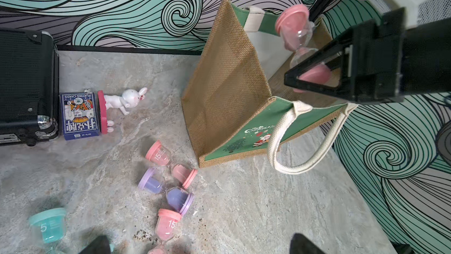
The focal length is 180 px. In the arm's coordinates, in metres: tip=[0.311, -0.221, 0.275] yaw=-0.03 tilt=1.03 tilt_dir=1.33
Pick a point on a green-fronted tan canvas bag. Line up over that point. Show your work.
Green-fronted tan canvas bag: at (227, 84)
Where the gripper would land: (147, 247)
Error right in the image: about 0.080 m
Error up in the image: about 0.214 m
Image right, in the arm's axes = (cos(yaw), sin(yaw)) = (cos(-0.03), sin(-0.03)) = (1.000, -0.030)
Image up, in the arm's axes = (-sin(yaw), cos(yaw)) = (0.030, 1.000)
Move = error right * image right + error up * image up = 0.080 * (1.000, -0.030) + 0.214 * (0.030, 1.000) = (0.086, 0.212) m
Goal = tip + move = (0.311, -0.221) + (0.086, 0.212) = (0.397, -0.009) m
Length of the move = sqrt(0.086^2 + 0.212^2) = 0.229 m
Lined up already (within 0.02 m)? 0.229 >= 0.02, so no
